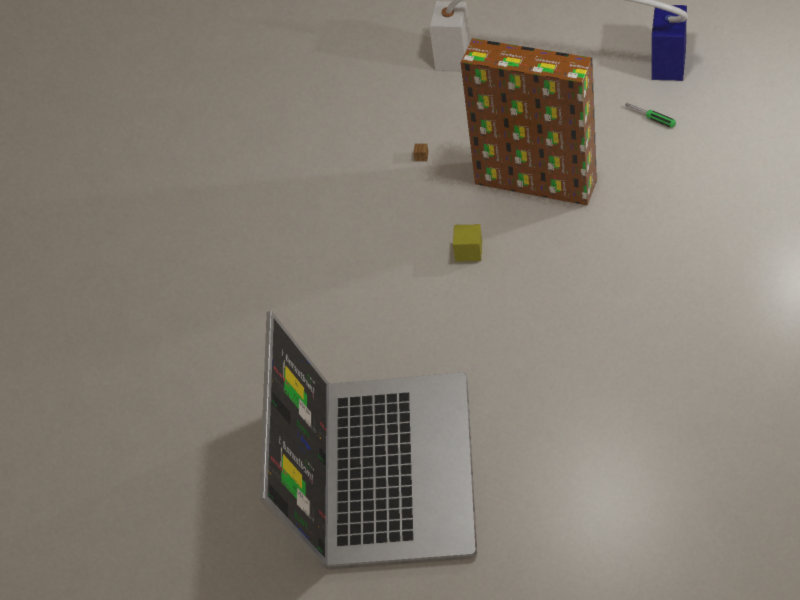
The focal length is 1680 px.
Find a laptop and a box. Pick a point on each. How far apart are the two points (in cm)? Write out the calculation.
Laptop: at (366, 462), depth: about 250.8 cm
Box: at (531, 120), depth: about 268.2 cm
Difference in the image plane: about 59.1 cm
Depth difference = 268.2 - 250.8 = 17.4 cm
Total distance = sqrt(difference in the image plane^2 + depth difference^2) = sqrt(59.1^2 + 17.4^2) = 61.6 cm
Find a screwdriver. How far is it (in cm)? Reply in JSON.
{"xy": [655, 116], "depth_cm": 288.6}
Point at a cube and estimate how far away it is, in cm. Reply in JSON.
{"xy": [420, 152], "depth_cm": 288.7}
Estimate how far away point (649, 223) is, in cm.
275.5
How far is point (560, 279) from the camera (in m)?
2.703
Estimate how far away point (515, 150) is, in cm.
275.1
